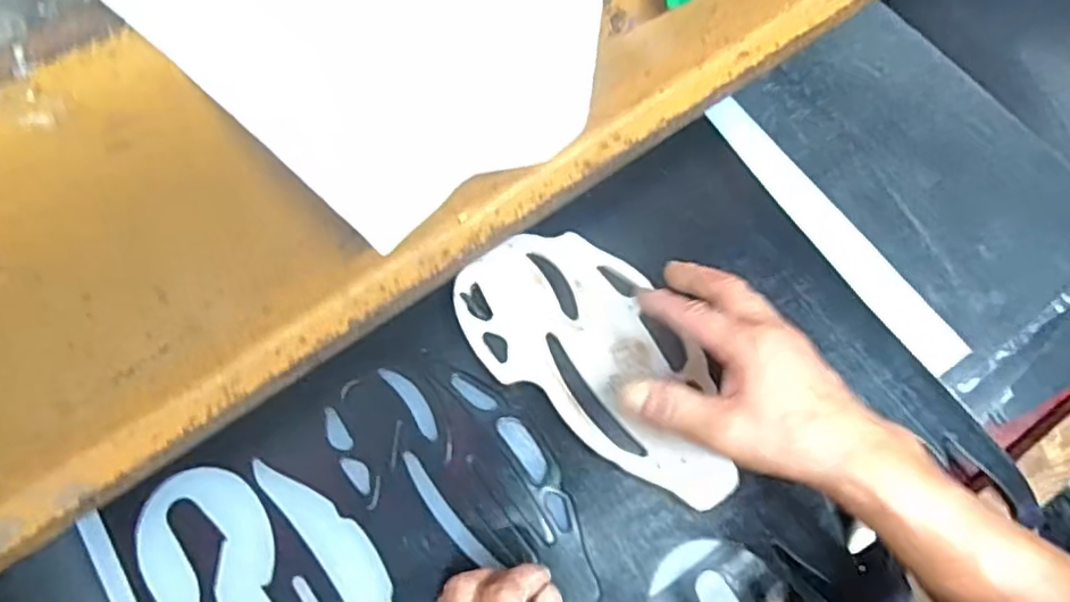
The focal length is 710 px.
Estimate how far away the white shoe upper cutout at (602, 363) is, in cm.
50.3
